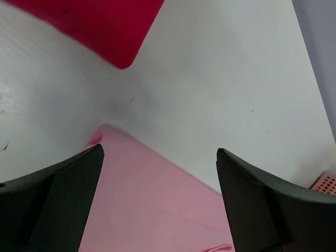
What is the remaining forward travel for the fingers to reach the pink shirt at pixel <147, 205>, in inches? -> 1.5 in.
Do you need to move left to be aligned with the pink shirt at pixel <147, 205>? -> Yes.
